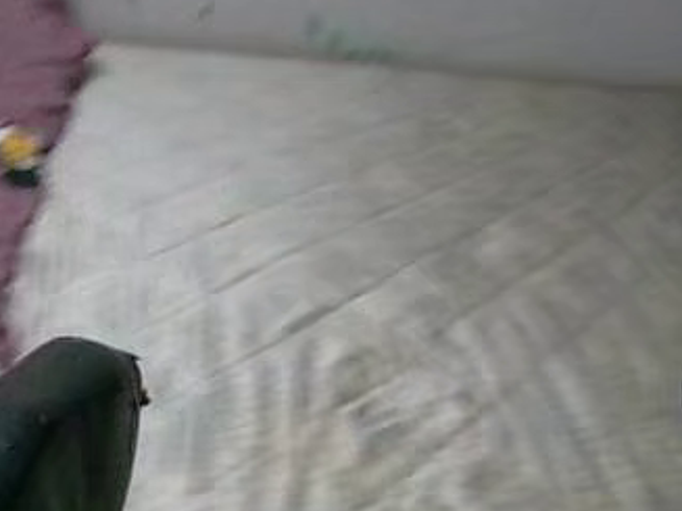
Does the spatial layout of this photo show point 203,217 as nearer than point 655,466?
No

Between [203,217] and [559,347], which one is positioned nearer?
[559,347]

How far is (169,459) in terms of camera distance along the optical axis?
0.610m

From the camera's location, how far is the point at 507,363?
766 mm

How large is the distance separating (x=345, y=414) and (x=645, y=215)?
1.946 ft

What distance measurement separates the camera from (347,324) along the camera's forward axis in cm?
79.2

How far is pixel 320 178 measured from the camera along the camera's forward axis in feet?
3.477

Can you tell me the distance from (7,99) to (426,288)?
58.6 cm

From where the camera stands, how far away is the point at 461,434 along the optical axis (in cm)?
67.4

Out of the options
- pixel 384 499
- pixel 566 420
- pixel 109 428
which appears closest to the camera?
pixel 109 428

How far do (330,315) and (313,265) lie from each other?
91mm

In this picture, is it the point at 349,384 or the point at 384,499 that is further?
the point at 349,384

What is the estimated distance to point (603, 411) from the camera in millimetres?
722

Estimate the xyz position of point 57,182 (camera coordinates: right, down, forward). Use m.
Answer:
(-0.318, -0.080, 0.966)

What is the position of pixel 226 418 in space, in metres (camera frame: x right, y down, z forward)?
(-0.090, 0.128, 0.657)

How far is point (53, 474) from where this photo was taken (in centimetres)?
7.4

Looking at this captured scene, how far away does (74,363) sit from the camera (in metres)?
0.084

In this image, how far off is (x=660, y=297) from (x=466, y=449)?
368mm

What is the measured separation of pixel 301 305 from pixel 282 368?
9.8 cm

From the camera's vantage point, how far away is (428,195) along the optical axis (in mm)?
1059

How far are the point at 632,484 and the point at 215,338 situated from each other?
0.365m

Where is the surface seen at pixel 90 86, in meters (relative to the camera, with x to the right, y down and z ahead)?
(-0.353, -0.235, 1.225)

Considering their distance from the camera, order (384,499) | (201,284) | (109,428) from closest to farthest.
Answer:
(109,428)
(384,499)
(201,284)
